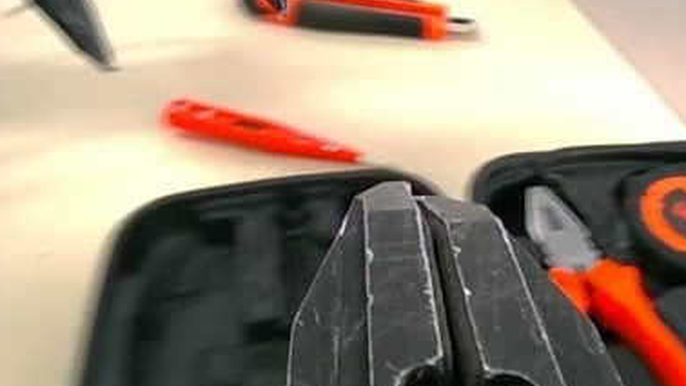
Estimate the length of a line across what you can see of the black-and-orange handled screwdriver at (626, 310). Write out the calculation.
True size ≈ 2.1 cm
Endpoints: (606, 328), (647, 292)
Size in the image = sqrt((647 - 606)^2 + (328 - 292)^2) = 55 px
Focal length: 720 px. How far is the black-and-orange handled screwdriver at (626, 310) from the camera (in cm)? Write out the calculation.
Distance from the camera = focal length * true size / size in the image = 720 * 2.1 / 55 = 27.5 cm
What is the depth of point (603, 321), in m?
0.261
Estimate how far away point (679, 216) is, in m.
0.291
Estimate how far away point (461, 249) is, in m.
0.077
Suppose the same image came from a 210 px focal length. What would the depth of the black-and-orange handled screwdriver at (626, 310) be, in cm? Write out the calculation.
Distance from the camera = focal length * true size / size in the image = 210 * 2.1 / 55 = 8.0 cm
